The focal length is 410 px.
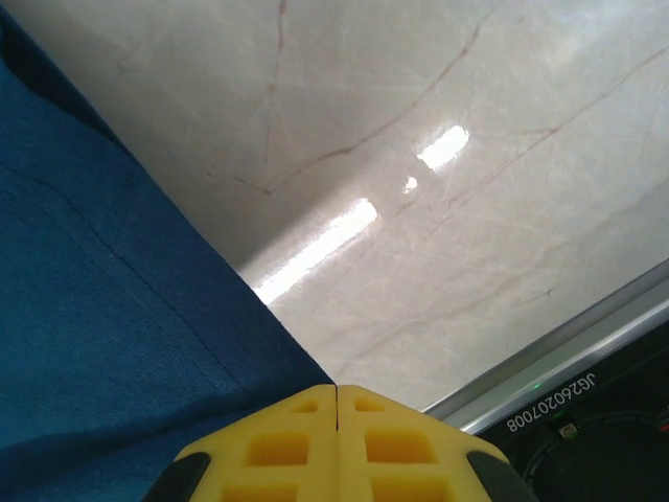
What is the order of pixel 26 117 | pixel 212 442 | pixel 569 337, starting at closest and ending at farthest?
pixel 212 442, pixel 26 117, pixel 569 337

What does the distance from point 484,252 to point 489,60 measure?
2.52 inches

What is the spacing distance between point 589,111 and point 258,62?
0.102m

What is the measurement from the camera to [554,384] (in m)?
0.187

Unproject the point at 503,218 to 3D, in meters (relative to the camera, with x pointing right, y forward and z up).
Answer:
(0.060, 0.142, 0.012)

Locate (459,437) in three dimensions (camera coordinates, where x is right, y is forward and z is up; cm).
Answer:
(2.1, 6.7, -3.0)

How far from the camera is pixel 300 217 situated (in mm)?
135

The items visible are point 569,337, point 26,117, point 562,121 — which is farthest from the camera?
point 569,337

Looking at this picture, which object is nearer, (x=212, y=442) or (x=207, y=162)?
(x=212, y=442)

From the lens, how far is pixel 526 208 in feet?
0.464

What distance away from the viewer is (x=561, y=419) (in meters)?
0.181

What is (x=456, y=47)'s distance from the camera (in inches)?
4.54

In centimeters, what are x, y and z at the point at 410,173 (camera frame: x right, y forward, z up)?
(2.6, 13.1, 2.5)

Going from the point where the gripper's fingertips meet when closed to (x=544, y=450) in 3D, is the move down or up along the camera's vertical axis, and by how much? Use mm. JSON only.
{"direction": "down", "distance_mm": 52}

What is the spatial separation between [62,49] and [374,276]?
0.114m

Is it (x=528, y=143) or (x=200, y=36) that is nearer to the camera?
(x=200, y=36)

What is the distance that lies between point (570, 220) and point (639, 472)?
101 mm

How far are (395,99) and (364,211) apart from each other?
0.036 meters

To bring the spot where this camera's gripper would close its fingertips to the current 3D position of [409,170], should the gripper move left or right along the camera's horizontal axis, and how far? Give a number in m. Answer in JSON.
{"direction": "right", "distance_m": 0.024}

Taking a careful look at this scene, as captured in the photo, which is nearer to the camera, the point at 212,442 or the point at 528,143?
the point at 212,442

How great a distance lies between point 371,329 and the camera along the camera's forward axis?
6.28 inches

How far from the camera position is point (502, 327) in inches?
6.53

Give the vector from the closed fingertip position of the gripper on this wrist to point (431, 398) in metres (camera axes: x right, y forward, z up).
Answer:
(0.044, 0.089, -0.030)

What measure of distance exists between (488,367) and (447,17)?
0.136m

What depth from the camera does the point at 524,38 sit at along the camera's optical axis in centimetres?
11.6

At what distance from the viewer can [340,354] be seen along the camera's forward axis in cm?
16.4

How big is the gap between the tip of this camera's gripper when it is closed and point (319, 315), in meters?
0.062
